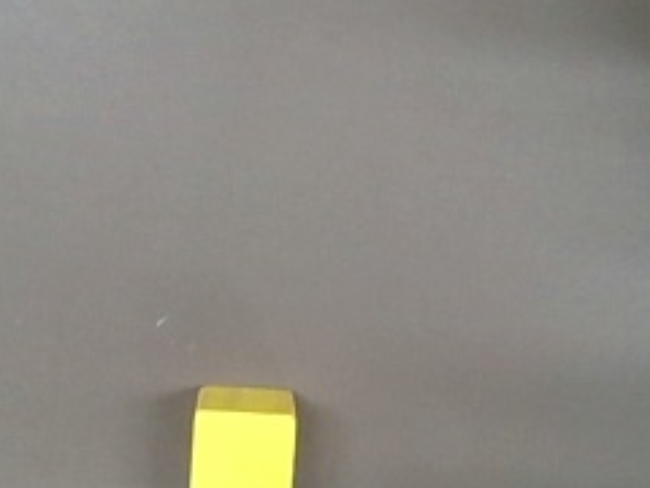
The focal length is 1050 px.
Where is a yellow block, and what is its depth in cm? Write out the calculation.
Location: (247, 427)
Endpoints: (192, 446), (295, 451)
Size in pixels = sqrt((295 - 192)^2 + (451 - 446)^2) = 103 px
Physical size: about 5.0 cm
Distance = focal length * physical size / size in pixels = 1050 * 5.0 / 103 = 51.0 cm
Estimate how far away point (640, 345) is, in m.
0.553
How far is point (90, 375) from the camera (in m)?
0.558
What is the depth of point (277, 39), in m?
0.542
